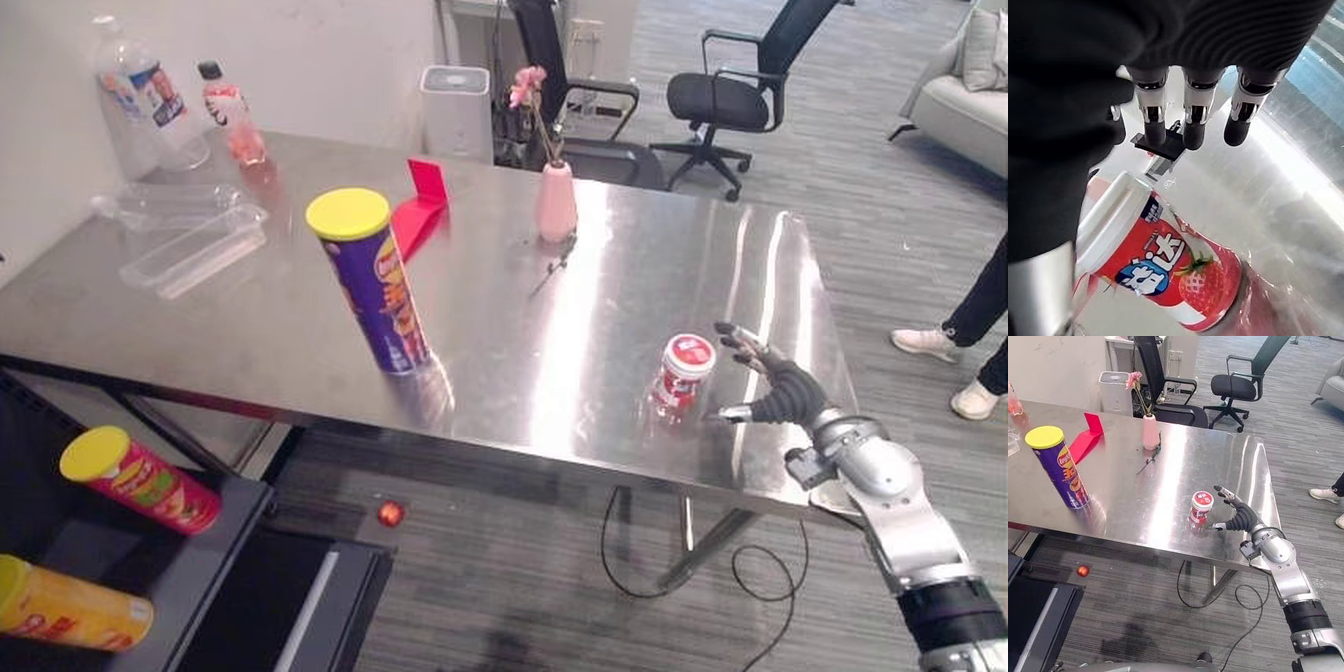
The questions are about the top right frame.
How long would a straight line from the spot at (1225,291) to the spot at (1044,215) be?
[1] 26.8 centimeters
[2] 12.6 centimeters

2

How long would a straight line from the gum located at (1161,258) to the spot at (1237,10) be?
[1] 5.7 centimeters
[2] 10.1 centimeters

2

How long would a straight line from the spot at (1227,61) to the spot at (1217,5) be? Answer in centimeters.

2.3 centimeters.

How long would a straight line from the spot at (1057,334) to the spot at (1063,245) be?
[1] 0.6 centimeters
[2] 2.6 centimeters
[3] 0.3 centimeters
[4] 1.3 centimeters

2

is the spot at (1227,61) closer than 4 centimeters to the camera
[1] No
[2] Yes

1

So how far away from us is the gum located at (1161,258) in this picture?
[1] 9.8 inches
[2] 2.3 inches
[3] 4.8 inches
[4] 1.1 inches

3

